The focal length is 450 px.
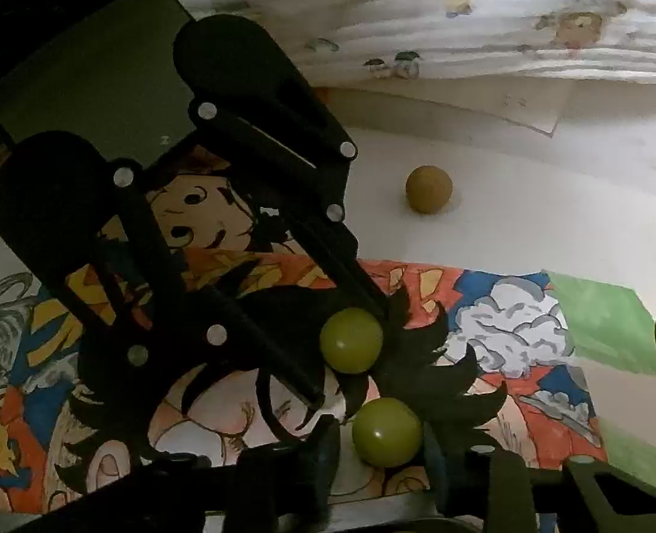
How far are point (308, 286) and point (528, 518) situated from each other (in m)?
0.16

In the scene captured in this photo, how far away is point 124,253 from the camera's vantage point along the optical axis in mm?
215

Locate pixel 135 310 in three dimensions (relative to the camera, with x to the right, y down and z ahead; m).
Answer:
(-0.088, 0.018, 0.194)

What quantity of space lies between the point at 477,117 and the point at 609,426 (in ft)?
0.74

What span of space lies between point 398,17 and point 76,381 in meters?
0.25

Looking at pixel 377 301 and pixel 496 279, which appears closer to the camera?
pixel 377 301

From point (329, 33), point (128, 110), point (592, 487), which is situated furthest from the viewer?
point (329, 33)

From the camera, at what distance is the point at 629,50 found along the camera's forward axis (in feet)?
0.69

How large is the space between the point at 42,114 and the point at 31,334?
10.7cm

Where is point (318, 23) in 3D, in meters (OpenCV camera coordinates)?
(-0.009, -0.145, 0.244)

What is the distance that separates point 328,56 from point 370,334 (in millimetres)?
181

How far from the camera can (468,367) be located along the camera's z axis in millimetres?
186

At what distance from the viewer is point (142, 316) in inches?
7.58

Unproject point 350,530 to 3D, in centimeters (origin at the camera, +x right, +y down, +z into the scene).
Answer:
(0.6, 8.5, 12.9)

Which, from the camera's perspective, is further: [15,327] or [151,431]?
[15,327]

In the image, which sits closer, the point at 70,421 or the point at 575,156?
the point at 70,421

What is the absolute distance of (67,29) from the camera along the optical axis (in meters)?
0.11

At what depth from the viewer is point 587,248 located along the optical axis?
0.815 ft

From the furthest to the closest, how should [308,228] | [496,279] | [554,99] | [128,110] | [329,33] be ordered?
[554,99] > [329,33] > [496,279] > [308,228] > [128,110]

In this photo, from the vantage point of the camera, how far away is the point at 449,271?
224 millimetres

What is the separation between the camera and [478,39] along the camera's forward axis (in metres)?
0.23

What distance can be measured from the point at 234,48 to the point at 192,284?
107 mm

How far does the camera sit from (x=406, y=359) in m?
0.19
